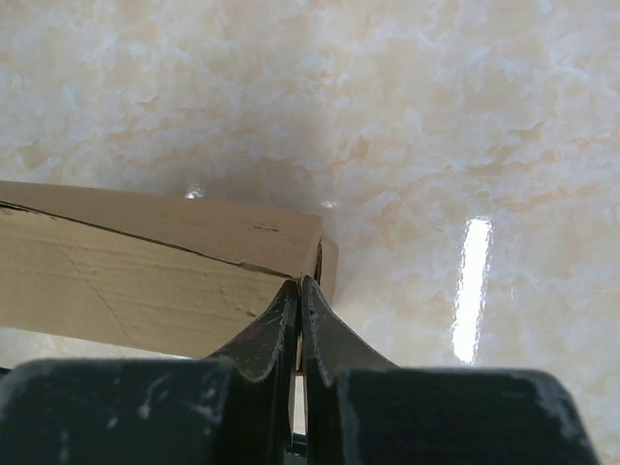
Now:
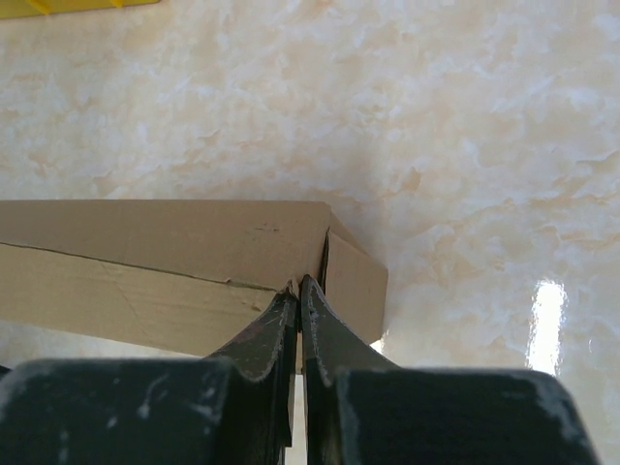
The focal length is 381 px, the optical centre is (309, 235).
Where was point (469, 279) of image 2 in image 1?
[413, 241]
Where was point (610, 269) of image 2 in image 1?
[531, 228]
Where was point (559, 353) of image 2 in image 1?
[488, 301]
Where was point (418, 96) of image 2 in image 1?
[365, 62]
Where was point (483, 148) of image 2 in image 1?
[427, 117]
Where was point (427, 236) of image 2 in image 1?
[375, 203]
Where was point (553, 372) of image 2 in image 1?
[483, 318]
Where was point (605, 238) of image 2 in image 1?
[529, 201]
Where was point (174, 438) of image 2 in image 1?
on the gripper
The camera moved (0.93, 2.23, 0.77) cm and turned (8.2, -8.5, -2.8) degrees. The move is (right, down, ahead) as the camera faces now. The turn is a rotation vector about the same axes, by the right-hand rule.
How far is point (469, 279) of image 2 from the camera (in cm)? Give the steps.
Match in image 1: (413, 241)
Lens distortion: small
With the camera's turn undone = (413, 241) rotated by (-8.2, 8.5, 2.8) degrees = (477, 305)
Parallax in y = 305 - 279 = 26 px
Pixels from centre = 305 - 235 = 70 px
Depth = (focal length * move down - pixels from centre * move ahead) / parallax = (381 * 2.23 - 70 * 0.77) / 26 = (849.63 - 53.9) / 26 = 795.73 / 26 = 30.6 cm
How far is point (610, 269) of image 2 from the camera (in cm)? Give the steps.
Match in image 1: (531, 228)
Lens distortion: small
With the camera's turn undone = (531, 228) rotated by (-8.2, 8.5, 2.8) degrees = (616, 299)
Parallax in y = 299 - 269 = 30 px
Pixels from centre = 299 - 235 = 64 px
Depth = (focal length * move down - pixels from centre * move ahead) / parallax = (381 * 2.23 - 64 * 0.77) / 30 = (849.63 - 49.28) / 30 = 800.35 / 30 = 26.7 cm
